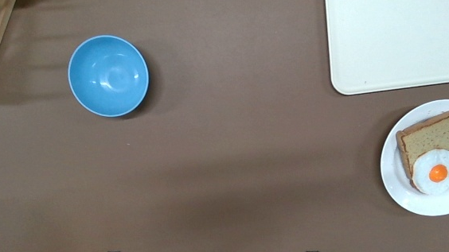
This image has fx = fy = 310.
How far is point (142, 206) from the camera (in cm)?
61.0
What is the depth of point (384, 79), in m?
0.570
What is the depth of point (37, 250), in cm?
62.5
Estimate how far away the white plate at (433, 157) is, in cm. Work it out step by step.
Actual size ≈ 22.5 cm
Opposite edges: (433, 101), (433, 215)
Size in pixels = 215 − 101 = 114 px
Depth = focal length × actual size ÷ size in pixels = 310 × 22.5 ÷ 114 = 61.2 cm
